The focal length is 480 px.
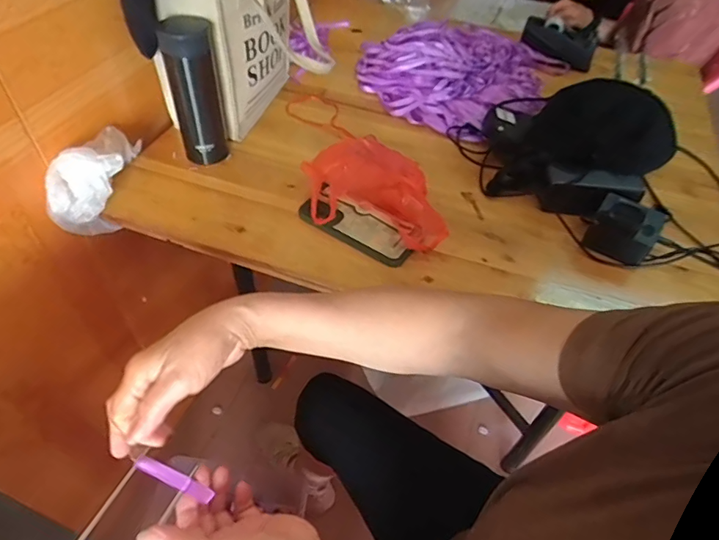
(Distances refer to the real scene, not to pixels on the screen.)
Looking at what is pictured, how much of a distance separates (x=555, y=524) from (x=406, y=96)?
0.729 meters

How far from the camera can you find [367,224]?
640mm

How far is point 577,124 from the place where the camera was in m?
0.756

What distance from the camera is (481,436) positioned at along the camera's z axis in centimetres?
125.9

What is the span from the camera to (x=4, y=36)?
53.0 centimetres

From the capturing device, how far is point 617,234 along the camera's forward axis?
62.1cm

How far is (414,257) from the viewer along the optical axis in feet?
2.030

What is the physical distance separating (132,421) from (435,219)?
407mm

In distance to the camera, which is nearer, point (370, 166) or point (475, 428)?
point (370, 166)

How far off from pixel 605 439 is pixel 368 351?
0.199 meters

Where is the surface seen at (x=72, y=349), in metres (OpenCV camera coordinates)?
(-0.463, 0.128, 0.771)

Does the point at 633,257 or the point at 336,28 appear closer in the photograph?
the point at 633,257

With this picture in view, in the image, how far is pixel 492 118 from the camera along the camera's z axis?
0.761 meters

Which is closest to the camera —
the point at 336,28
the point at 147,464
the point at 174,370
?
the point at 174,370

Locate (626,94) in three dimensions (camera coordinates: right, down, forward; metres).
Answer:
(0.400, -0.263, 0.718)

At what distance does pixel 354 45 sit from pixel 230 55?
407 millimetres

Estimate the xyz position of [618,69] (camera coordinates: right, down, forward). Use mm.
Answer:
(562, -435, 1038)

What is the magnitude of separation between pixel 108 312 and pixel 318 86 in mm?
557

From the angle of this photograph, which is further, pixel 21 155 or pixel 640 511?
pixel 21 155

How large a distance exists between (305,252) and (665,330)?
0.420m

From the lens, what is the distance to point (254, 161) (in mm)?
754

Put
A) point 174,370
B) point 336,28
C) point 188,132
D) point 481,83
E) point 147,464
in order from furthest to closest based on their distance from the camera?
point 336,28 > point 481,83 > point 188,132 > point 147,464 > point 174,370

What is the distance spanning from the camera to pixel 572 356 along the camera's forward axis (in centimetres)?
31.5
